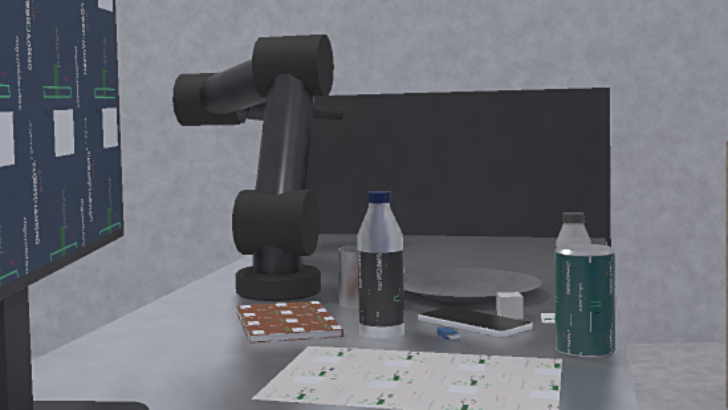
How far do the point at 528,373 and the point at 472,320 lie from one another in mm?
215

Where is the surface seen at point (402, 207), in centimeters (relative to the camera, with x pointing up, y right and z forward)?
(-0.5, 8.3, 208.3)

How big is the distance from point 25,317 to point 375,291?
0.482m

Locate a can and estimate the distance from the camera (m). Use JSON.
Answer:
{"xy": [585, 300], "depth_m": 1.088}

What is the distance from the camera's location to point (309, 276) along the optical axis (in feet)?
4.739

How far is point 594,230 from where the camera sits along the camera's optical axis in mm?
2002

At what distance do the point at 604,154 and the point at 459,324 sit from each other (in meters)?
0.866

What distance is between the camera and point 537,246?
191.1 cm

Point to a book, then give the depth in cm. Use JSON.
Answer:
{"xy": [287, 321], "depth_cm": 124.9}

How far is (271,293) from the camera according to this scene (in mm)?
1421

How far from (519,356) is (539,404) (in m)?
0.172

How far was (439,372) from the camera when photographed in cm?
105.1

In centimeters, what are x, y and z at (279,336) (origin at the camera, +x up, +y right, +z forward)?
(-16.4, -10.6, 119.0)

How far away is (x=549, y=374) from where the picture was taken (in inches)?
40.90

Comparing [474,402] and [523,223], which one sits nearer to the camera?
[474,402]

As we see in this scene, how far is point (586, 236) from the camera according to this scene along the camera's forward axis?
1.367m

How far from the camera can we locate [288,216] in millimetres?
1420
